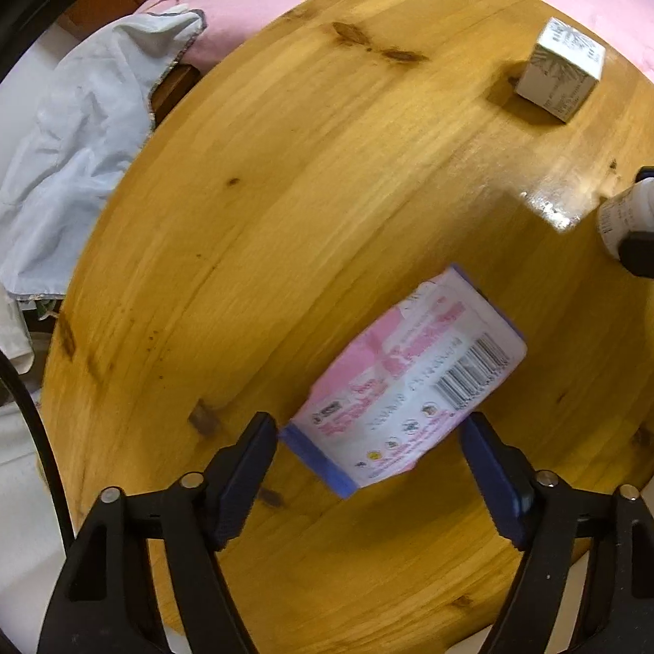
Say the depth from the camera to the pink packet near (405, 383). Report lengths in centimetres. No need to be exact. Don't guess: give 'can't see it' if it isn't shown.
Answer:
Close to 10 cm.
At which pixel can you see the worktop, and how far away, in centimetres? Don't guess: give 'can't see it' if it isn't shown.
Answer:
(290, 227), 12 cm
